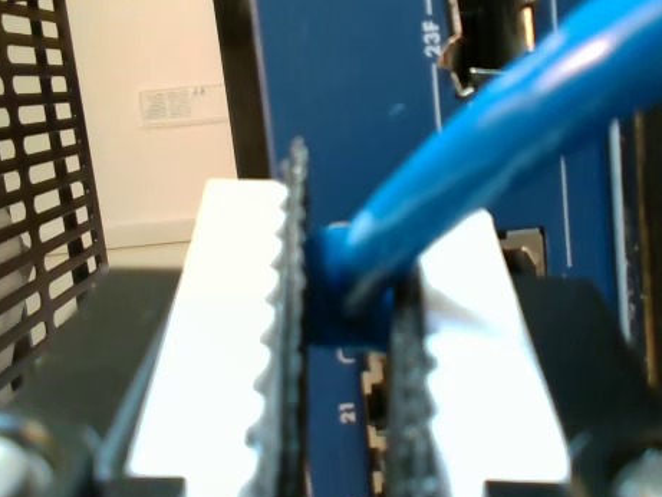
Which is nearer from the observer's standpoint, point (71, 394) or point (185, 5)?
point (71, 394)

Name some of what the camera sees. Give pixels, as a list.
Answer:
- glossy blue cable (577, 71)

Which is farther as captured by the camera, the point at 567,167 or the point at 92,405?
the point at 567,167

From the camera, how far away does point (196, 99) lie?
9.961 feet

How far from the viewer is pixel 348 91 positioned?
114 millimetres

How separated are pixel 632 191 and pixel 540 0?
2.7cm

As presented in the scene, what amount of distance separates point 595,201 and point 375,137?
1.19 inches

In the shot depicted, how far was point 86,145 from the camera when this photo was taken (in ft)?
1.772

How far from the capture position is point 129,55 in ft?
10.154

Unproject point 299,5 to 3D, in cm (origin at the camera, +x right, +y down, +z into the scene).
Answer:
(-0.4, -3.1, 11.2)

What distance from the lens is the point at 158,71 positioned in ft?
10.063

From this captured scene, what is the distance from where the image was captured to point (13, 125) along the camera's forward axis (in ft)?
1.410

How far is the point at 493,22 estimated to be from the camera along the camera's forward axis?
0.111 meters

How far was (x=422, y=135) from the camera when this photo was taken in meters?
0.114

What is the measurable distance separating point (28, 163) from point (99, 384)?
39.6 cm

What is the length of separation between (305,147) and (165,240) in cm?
302.1

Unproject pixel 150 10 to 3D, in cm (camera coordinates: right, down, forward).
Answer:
(-62.9, -82.9, 309.0)

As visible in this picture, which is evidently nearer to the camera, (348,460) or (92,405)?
(92,405)
